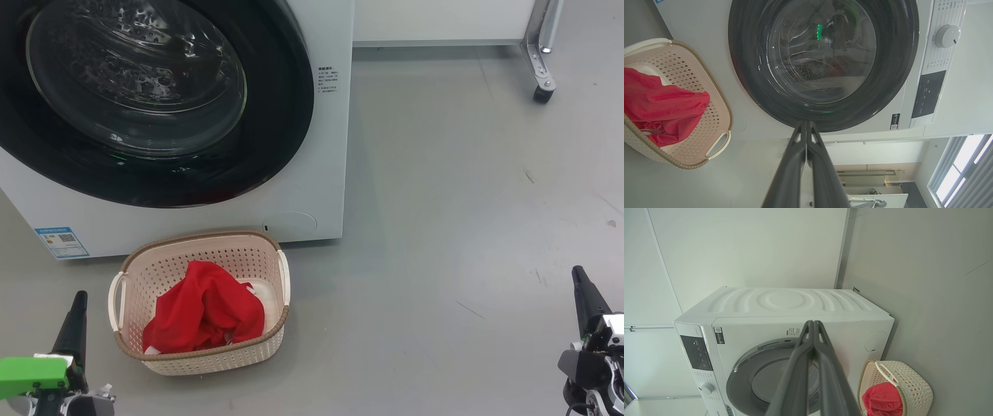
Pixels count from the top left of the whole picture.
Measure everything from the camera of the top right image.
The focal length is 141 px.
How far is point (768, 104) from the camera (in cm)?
41.8
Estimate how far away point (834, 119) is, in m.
0.408
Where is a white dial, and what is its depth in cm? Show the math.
Position in the image: (948, 36)
Endpoints: (945, 48), (949, 24)
Apparent span = √((949 − 945)² + (48 − 24)²) = 24 px
Real span ≈ 5.2 cm
Distance = focal length × real span / apparent span = 141 × 5.2 / 24 = 30.6 cm
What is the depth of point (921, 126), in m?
0.447
